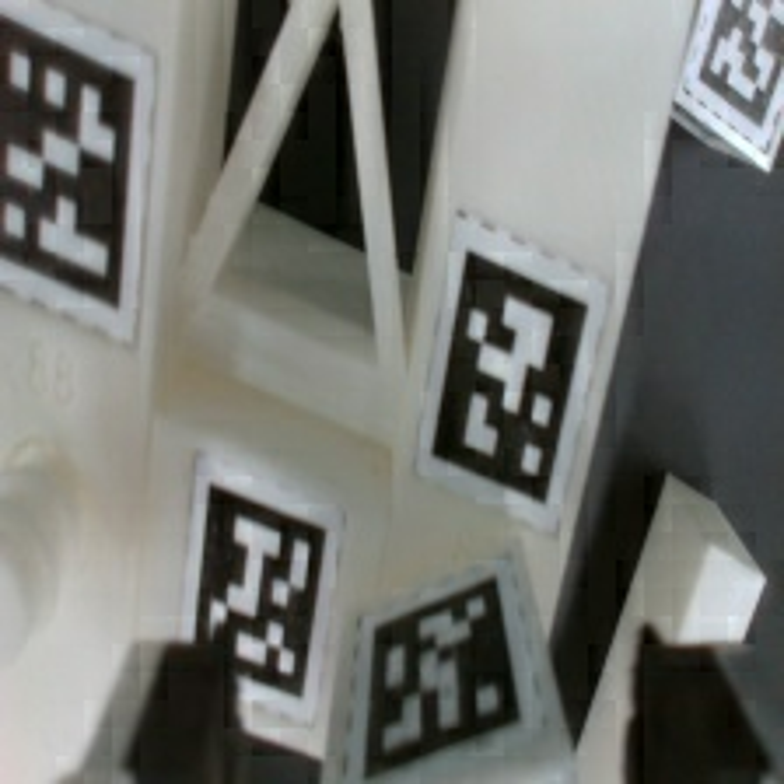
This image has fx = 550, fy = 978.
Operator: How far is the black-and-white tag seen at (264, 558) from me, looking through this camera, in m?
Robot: Its depth is about 0.100 m.
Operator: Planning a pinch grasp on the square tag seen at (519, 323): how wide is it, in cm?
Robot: I'd say 2.7 cm.
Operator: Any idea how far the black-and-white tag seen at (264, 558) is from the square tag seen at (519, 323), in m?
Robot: Best guess: 0.051 m.
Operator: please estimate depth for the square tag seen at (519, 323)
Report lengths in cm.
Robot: 9.3 cm, roughly.
